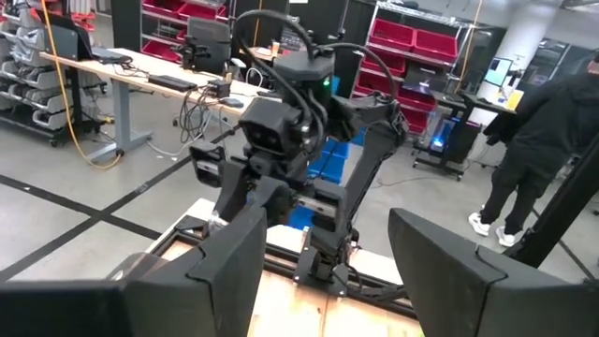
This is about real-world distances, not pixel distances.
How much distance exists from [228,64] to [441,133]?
2813mm

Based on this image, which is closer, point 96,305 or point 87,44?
point 96,305

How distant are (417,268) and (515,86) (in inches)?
164.75

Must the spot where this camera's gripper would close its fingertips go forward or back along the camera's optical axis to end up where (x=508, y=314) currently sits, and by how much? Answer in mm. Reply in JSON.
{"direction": "back", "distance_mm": 56}

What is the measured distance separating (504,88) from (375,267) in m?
3.53

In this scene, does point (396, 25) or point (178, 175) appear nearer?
point (178, 175)

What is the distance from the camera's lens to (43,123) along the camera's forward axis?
2341 mm

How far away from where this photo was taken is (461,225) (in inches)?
112.65

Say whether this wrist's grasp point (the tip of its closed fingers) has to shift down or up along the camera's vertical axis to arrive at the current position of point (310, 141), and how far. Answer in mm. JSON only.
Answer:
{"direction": "up", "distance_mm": 51}

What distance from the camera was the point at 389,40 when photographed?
3.84 meters

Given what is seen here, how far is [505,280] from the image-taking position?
0.194 feet

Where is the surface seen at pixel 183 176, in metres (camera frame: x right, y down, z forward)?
(-0.987, 0.044, 2.528)

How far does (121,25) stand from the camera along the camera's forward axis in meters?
4.49

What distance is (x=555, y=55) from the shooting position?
436.8cm

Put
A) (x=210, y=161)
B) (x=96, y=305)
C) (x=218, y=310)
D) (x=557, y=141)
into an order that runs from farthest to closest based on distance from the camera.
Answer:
(x=557, y=141), (x=210, y=161), (x=218, y=310), (x=96, y=305)

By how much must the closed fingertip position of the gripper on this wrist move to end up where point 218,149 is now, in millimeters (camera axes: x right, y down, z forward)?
(-103, -43, 226)

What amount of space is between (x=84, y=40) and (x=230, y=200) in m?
2.42

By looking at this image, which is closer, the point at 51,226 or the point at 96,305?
the point at 96,305

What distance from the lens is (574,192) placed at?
50.0 cm

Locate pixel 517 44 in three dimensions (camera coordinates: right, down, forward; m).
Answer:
(3.163, -1.863, 4.405)

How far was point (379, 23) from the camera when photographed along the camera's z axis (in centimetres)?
387.0

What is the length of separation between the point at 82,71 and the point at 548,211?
3.11 metres

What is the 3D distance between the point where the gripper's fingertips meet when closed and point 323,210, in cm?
22.3

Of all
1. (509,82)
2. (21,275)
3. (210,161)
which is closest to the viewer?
(210,161)

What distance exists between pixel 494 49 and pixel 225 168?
5.23 metres

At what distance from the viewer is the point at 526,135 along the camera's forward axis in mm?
2197

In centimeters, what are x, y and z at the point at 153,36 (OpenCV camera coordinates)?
(-215.3, -195.3, 434.1)
